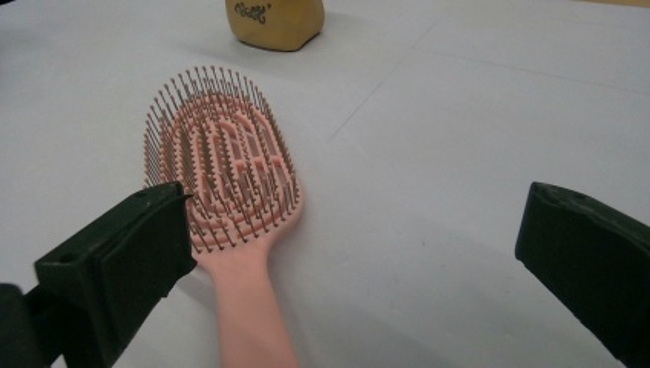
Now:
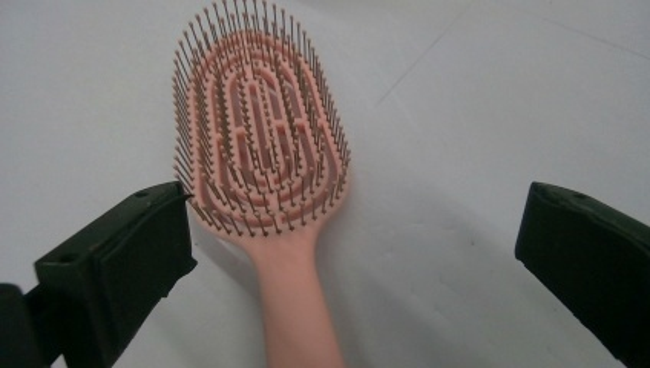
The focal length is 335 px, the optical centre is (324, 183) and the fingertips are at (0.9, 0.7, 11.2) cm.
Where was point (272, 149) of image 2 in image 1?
[231, 183]
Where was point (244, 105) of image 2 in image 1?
[208, 151]
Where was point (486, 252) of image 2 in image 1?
[438, 250]
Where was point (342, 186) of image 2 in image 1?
[294, 205]
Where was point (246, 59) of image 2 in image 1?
[209, 116]
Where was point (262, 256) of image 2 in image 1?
[218, 267]
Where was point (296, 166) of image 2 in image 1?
[251, 194]
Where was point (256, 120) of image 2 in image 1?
[218, 162]
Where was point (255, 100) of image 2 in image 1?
[217, 147]
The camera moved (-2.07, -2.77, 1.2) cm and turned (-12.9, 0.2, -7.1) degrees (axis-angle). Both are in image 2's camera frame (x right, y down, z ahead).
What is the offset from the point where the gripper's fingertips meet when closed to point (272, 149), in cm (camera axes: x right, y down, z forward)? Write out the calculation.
In image 1: (231, 183)
Lens distortion: small
Corrected for the turn = (231, 183) rotated by (12.9, -0.2, 7.1) degrees = (232, 94)
Shift in y = 94 - 149 = -55 px
Pixels from centre = 94 - 183 = -89 px
Depth = (focal length * move down - pixels from centre * move ahead) / shift = (335 * (-2.77) - (-89) * 1.2) / (-55) = (-927.95 - (-106.8)) / (-55) = -821.15 / (-55) = 14.9 cm
Right of the camera = (x - centre x) * depth / focal length = (272 - 324) * 14.9 / 335 = -2.3 cm
Down from the camera = (y - centre y) * depth / focal length = (149 - 183) * 14.9 / 335 = -1.5 cm
Offset = (right, down, depth) - fingertips = (-2.3, -1.5, 14.9) - (0.9, 0.7, 11.2) = (-3.2, -2.2, 3.7) cm
Between the fingers? no
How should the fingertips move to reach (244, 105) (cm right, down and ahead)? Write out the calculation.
In image 1: (208, 151)
Lens distortion: small
Corrected for the turn = (208, 151) rotated by (12.9, -0.2, 7.1) degrees = (210, 57)
Shift in y = 57 - 105 = -48 px
Pixels from centre = 57 - 183 = -126 px
Depth = (focal length * move down - pixels from centre * move ahead) / shift = (335 * (-2.77) - (-126) * 1.2) / (-48) = (-927.95 - (-151.2)) / (-48) = -776.75 / (-48) = 16.2 cm
Right of the camera = (x - centre x) * depth / focal length = (244 - 324) * 16.2 / 335 = -3.9 cm
Down from the camera = (y - centre y) * depth / focal length = (105 - 183) * 16.2 / 335 = -3.8 cm
Offset = (right, down, depth) - fingertips = (-3.9, -3.8, 16.2) - (0.9, 0.7, 11.2) = (-4.8, -4.5, 5.0) cm
Between the fingers? no
